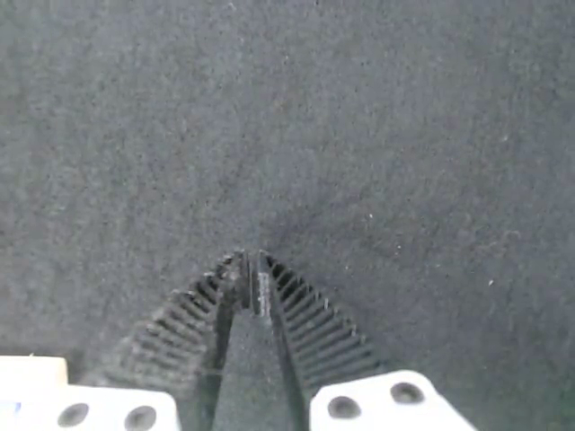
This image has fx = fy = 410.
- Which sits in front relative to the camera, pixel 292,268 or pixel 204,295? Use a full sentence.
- Between pixel 292,268 and pixel 204,295, the lens is nearest to pixel 204,295.
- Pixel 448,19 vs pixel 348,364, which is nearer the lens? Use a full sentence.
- Of pixel 448,19 and pixel 348,364, the lower depth value goes to pixel 348,364.
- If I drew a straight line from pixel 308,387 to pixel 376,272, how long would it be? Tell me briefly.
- From pixel 308,387 to pixel 376,272 it is 6.6 cm.
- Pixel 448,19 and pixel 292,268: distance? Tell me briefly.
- The 3D distance between pixel 448,19 and pixel 292,268 comes to 9.5 cm.
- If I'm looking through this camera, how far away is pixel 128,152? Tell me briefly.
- Judging by eye, pixel 128,152 is 12.9 cm from the camera.
